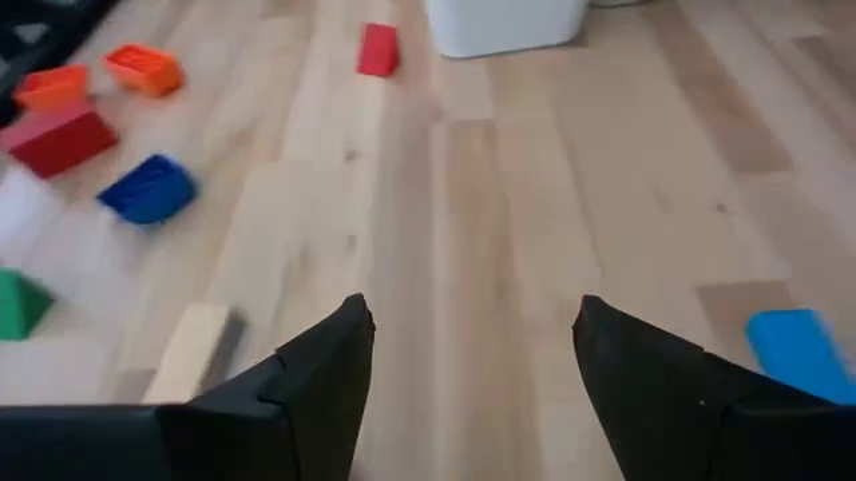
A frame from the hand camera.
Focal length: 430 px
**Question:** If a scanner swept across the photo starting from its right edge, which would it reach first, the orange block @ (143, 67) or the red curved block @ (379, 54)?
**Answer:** the red curved block

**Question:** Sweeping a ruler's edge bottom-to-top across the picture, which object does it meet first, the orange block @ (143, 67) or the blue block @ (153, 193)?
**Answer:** the blue block

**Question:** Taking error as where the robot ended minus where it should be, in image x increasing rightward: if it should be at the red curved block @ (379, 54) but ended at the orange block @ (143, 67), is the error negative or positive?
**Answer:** negative

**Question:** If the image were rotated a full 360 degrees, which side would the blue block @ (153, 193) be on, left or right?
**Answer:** left

